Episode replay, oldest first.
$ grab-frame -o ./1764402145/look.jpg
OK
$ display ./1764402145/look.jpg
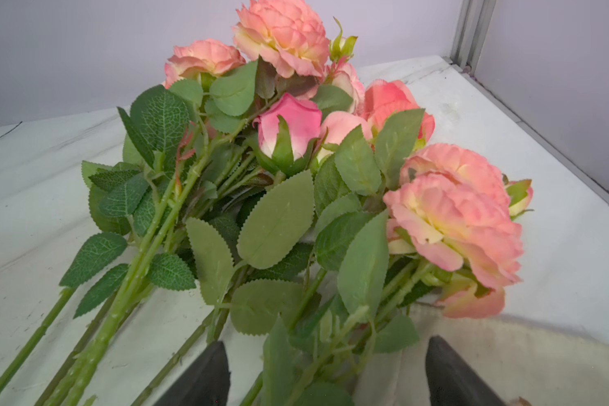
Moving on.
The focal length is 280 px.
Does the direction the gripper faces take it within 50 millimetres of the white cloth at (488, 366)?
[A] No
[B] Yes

[A] No

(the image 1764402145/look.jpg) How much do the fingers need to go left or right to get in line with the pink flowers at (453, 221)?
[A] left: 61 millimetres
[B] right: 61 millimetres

[B] right: 61 millimetres

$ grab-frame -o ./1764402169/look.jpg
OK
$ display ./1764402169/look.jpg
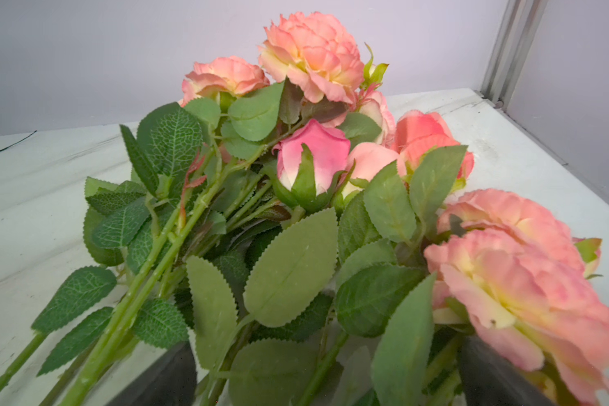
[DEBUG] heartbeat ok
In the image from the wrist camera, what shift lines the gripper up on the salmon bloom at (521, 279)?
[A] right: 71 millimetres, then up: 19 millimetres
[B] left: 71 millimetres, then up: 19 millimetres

[A] right: 71 millimetres, then up: 19 millimetres

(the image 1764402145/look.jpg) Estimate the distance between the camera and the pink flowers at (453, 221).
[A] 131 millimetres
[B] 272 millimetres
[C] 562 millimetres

[A] 131 millimetres

